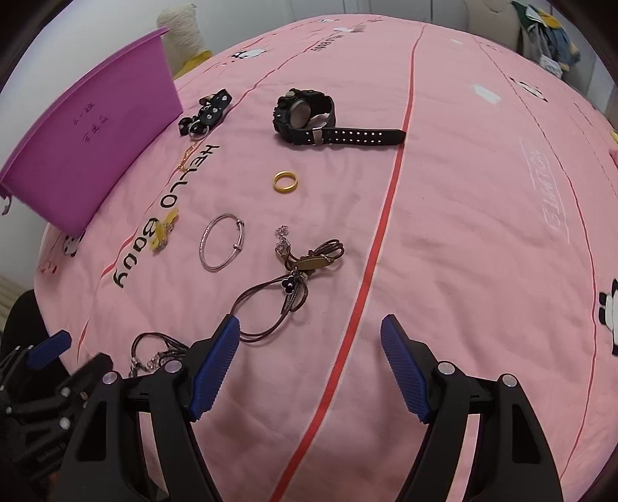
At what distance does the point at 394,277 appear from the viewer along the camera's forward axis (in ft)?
0.477

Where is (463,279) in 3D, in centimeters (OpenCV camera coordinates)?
(10.3, 1.1, 13.6)

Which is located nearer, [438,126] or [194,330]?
[194,330]

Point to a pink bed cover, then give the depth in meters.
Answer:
(464, 232), 0.150 meters

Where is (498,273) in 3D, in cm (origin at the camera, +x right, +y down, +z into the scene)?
(13.6, 0.8, 13.2)

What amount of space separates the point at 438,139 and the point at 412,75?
0.661 feet

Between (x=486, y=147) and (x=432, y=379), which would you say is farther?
(x=486, y=147)

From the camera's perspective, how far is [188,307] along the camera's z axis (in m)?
0.158

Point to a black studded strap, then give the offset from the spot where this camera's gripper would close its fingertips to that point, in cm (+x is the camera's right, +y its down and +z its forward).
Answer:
(207, 114), offset (-14.3, -24.2, 12.8)

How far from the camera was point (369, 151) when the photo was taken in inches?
7.86

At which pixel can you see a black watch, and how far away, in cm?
[305,112], 22.0 cm

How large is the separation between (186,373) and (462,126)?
331mm

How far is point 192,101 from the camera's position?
32.9 cm

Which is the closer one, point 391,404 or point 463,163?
point 391,404

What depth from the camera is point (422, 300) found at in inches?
5.35

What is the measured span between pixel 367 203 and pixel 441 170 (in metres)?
0.084

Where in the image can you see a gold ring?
(286,182)

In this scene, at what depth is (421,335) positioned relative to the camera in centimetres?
12.7

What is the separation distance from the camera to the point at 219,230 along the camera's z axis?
185mm

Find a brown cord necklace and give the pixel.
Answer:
(294, 286)

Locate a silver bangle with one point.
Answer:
[222,247]

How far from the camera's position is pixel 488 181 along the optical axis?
166 millimetres

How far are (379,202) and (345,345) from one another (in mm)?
108
